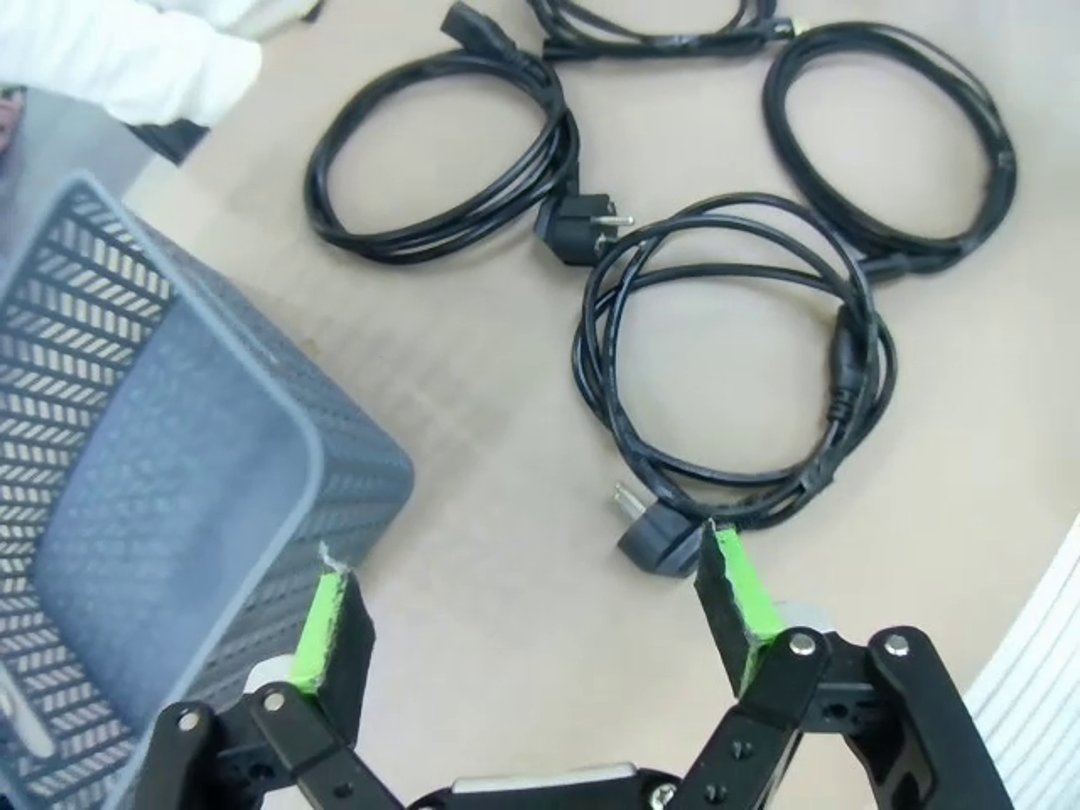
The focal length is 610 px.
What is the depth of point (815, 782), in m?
0.265
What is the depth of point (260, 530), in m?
0.315
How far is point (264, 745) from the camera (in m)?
0.086
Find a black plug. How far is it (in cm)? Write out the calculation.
Location: (579, 226)
Edge pixels: (553, 251), (605, 195)
Apparent span = sqrt((605 - 553)^2 + (251 - 195)^2) = 76 px
Actual span ≈ 3.8 cm
Distance = focal length * actual span / apparent span = 610 * 3.8 / 76 = 30.5 cm
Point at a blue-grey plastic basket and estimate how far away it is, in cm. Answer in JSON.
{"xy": [186, 459], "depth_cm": 32.6}
